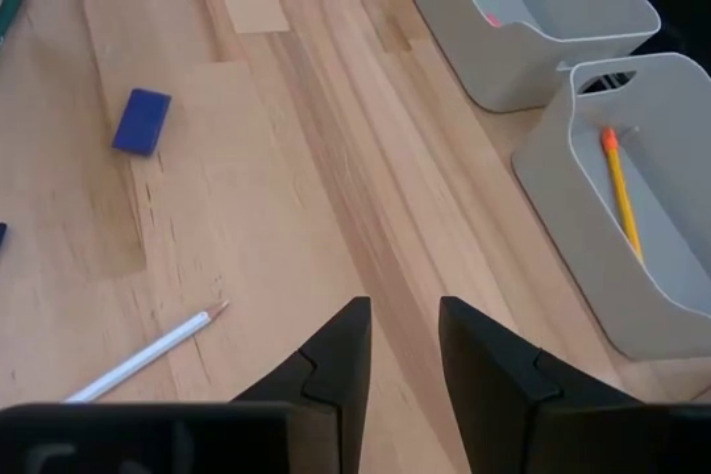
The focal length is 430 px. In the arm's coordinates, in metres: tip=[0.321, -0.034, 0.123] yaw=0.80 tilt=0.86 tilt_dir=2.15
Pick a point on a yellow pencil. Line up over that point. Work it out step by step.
Yellow pencil: at (608, 137)
Going straight down, the gripper lands at: (328, 388)
Offset right in the image ≈ 0.227 m
Offset up in the image ≈ 0.210 m
Image right, in the arm's axes = (cos(yaw), sin(yaw)) = (cos(0.80), sin(0.80)) = (0.697, 0.717)
Image up, in the arm's axes = (-sin(yaw), cos(yaw)) = (-0.717, 0.697)
Move = offset right * image right + offset up * image up = 0.227 * (0.697, 0.717) + 0.210 * (-0.717, 0.697) = (0.008, 0.309) m
New position = tip + move = (0.321, -0.034) + (0.008, 0.309) = (0.329, 0.275) m
Distance to move = sqrt(0.008^2 + 0.309^2) = 0.309 m
Lined up to begin with (within 0.02 m)? 0.309 >= 0.02, so no
